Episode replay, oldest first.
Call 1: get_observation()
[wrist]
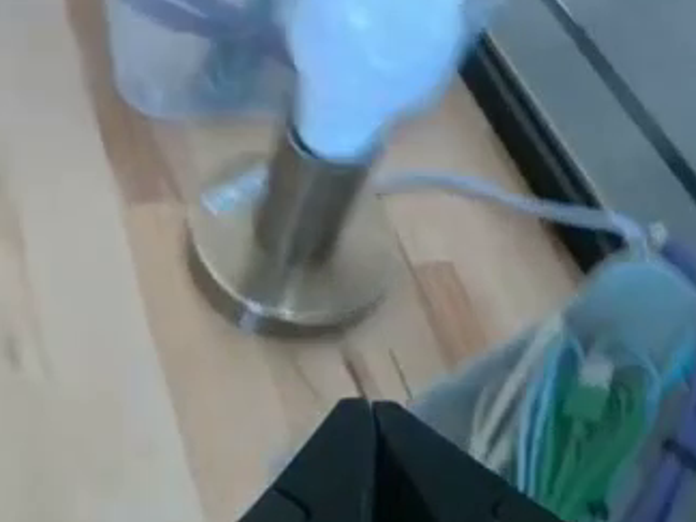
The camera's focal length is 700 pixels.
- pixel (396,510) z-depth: 8.3 cm.
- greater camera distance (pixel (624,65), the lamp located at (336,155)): Pixel (624,65).
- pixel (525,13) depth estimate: 215.0 cm.
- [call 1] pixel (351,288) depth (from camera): 31.0 cm.
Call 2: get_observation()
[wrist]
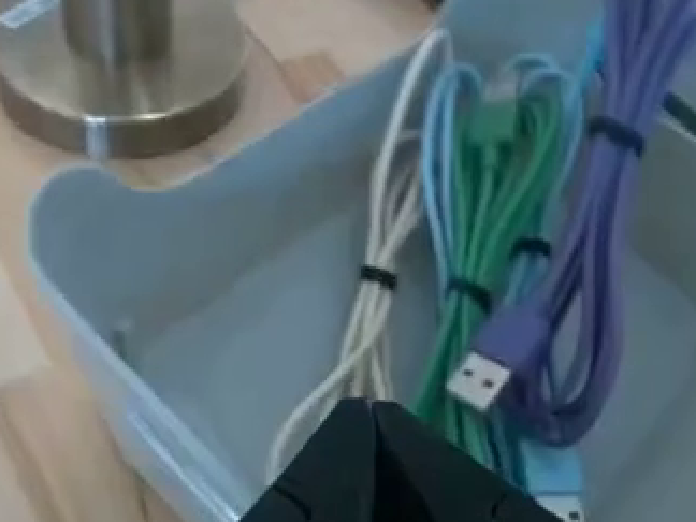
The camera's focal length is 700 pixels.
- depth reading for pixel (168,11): 25.0 cm.
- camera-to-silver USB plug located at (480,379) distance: 17.6 cm.
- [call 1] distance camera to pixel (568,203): 38.4 cm.
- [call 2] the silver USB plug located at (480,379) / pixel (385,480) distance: 9.4 cm.
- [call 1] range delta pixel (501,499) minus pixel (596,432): -18.7 cm.
